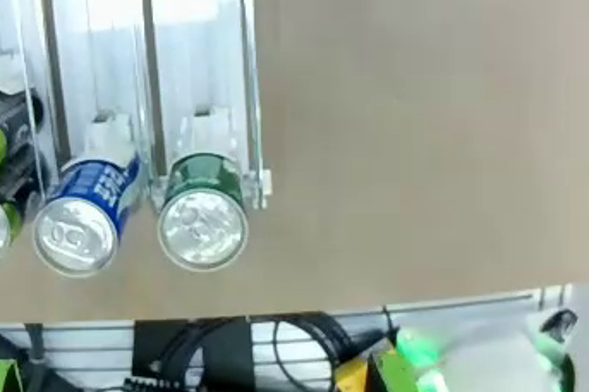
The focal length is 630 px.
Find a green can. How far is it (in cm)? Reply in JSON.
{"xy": [201, 222], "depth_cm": 35.6}
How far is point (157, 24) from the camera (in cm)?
45.5
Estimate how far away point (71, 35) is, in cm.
45.7
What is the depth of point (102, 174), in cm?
39.7
